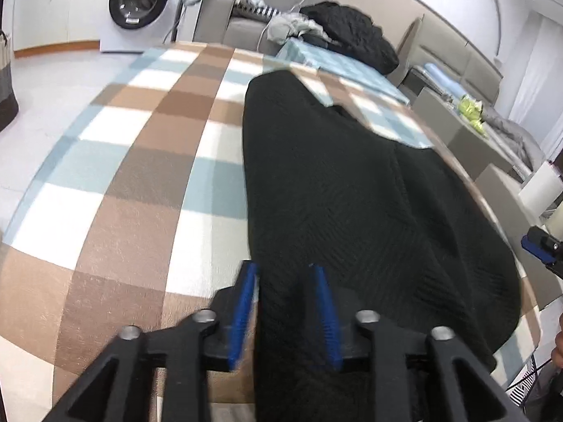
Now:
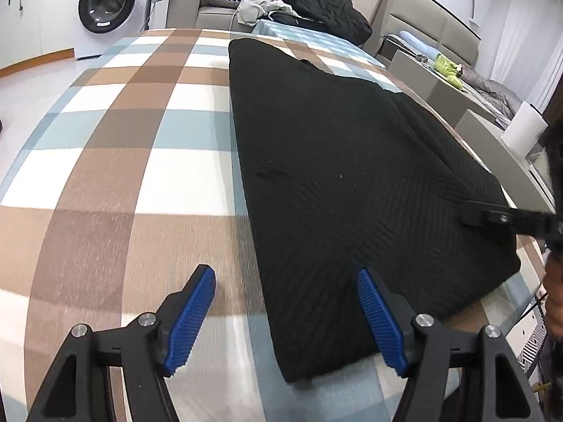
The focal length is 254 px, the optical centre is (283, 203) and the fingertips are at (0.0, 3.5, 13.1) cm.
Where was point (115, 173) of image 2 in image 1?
[139, 235]
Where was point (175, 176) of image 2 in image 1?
[203, 250]
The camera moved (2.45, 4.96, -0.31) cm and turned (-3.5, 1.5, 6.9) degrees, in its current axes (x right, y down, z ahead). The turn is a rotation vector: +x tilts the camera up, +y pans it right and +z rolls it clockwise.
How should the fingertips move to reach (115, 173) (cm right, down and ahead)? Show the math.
Match in image 1: (139, 235)
Lens distortion: too large to triangulate
Depth by eye ~ 16.3 cm
Right of the camera ~ -12.9 cm
Down from the camera ~ -2.3 cm
Offset = (right, down, depth) - fingertips = (-12.9, -2.3, 16.3) - (0.0, 3.5, 13.1) = (-12.9, -5.8, 3.2) cm
Between the fingers? no
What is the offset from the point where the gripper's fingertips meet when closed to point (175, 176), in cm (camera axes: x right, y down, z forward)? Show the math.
Match in image 1: (203, 250)
Lens distortion: small
Without the rotation = (203, 250) rotated by (3.5, -1.5, -6.9) degrees = (202, 244)
Disparity in y = 244 - 176 = 68 px
Pixels from centre = 244 - 203 = 41 px
Depth = (focal length * move down - pixels from centre * move ahead) / disparity = (254 * 4.96 - 41 * (-0.31)) / 68 = (1259.84 - (-12.71)) / 68 = 1272.55 / 68 = 18.7 cm
Right of the camera ~ -8.6 cm
Down from the camera ~ -2.2 cm
Offset = (right, down, depth) - fingertips = (-8.6, -2.2, 18.7) - (0.0, 3.5, 13.1) = (-8.6, -5.7, 5.6) cm
Between the fingers? no
